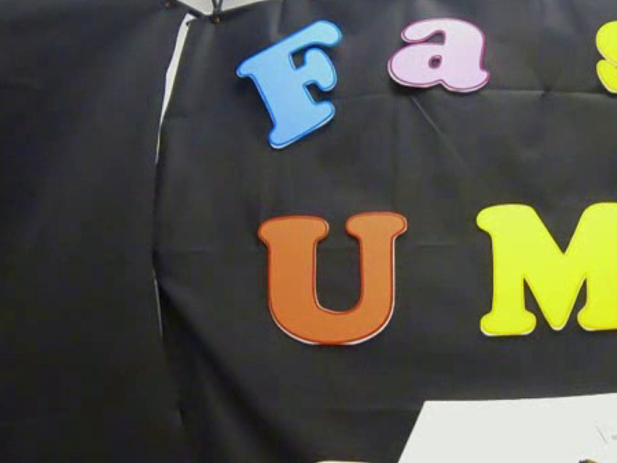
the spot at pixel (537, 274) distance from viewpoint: 73.8 centimetres
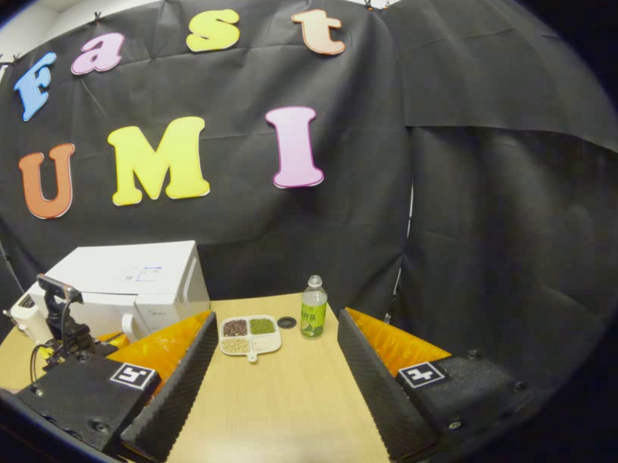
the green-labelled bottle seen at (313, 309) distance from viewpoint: 54.5 centimetres
